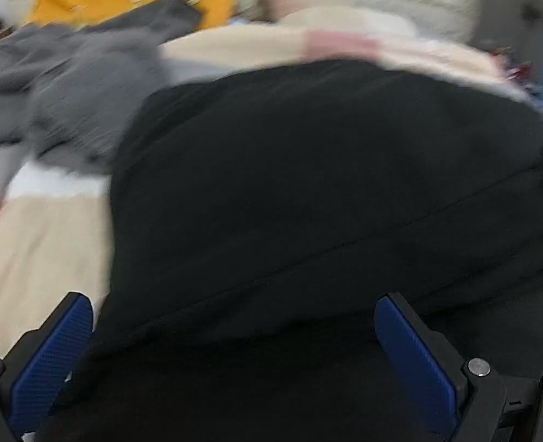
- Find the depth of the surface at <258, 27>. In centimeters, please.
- 59.3 cm.
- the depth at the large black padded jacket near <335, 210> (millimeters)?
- 169 mm.
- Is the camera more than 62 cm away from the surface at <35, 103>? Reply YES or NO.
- NO.
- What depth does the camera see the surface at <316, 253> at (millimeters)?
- 164 mm.
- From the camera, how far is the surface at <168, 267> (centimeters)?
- 17.0 cm.
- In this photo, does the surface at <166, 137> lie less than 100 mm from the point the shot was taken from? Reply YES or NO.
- NO.
